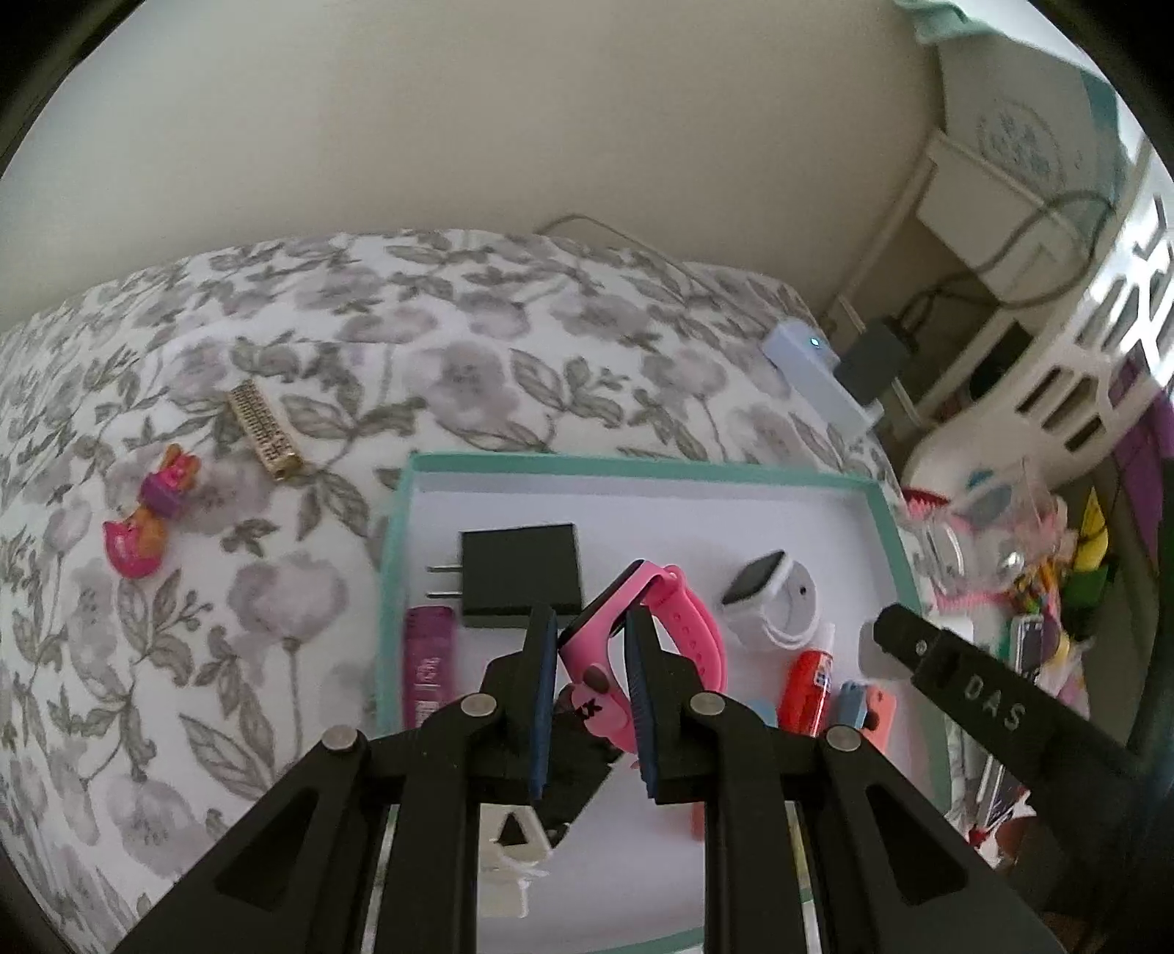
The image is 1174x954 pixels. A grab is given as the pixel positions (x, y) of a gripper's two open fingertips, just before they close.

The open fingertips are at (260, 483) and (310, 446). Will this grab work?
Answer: Yes

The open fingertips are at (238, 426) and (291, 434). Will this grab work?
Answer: No

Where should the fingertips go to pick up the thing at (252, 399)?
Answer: [[236, 451], [291, 410]]

